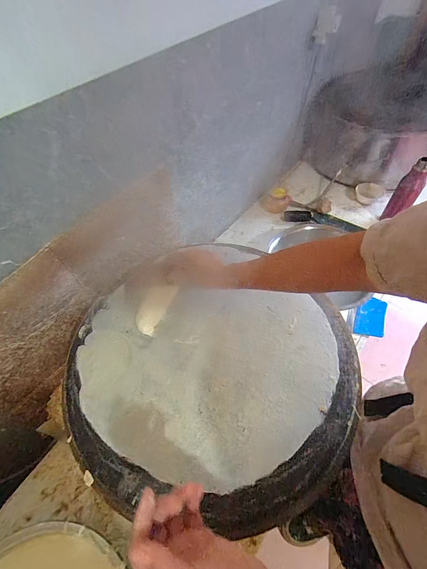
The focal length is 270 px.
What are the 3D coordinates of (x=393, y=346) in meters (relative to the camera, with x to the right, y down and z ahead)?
(0.890, 0.306, 1.327)

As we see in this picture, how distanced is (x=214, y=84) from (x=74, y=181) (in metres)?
0.448

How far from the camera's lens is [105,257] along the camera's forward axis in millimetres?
670

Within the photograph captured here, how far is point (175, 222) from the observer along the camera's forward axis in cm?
83.9

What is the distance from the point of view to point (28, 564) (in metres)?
0.506

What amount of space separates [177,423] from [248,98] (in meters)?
1.012

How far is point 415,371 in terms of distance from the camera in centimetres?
30.3

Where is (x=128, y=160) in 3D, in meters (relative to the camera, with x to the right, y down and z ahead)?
(-0.188, -0.273, 0.592)

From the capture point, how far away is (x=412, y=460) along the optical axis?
0.365m

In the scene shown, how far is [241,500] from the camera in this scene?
38.3 cm

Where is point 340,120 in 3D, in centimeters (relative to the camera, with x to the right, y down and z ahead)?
(52.1, -67.4, 110.2)

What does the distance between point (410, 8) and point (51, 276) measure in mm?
1768

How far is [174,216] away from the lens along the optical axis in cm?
82.5

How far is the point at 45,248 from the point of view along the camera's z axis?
1.776ft

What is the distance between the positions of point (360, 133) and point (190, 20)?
30.06 inches

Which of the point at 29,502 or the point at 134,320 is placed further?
the point at 29,502

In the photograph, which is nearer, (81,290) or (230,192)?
(81,290)

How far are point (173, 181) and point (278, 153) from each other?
71.6 cm

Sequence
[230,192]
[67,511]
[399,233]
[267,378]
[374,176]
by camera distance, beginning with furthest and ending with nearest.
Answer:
[374,176] → [230,192] → [67,511] → [267,378] → [399,233]

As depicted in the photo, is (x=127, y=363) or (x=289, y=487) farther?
(x=127, y=363)

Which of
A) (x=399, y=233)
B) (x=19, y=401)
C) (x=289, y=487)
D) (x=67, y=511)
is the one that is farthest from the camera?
(x=19, y=401)

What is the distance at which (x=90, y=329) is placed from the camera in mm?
559

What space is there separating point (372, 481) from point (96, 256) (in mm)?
711
